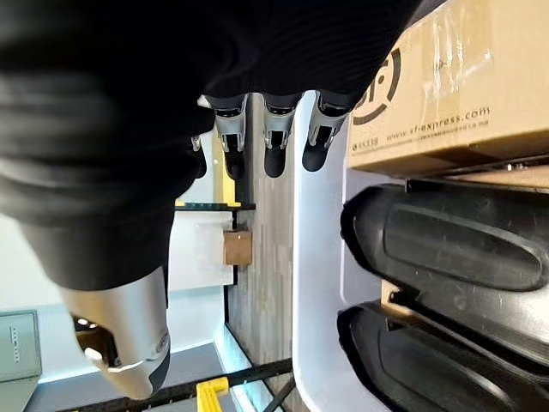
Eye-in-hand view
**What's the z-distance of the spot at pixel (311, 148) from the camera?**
Approximately 161 millimeters.

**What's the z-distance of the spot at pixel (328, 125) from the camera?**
Approximately 140 millimeters.

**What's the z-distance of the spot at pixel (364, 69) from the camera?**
Approximately 82 millimeters.

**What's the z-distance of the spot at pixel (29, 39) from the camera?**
Approximately 38 millimeters.

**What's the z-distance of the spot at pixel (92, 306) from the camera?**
Approximately 65 millimeters.

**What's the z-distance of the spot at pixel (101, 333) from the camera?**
Approximately 69 millimeters.

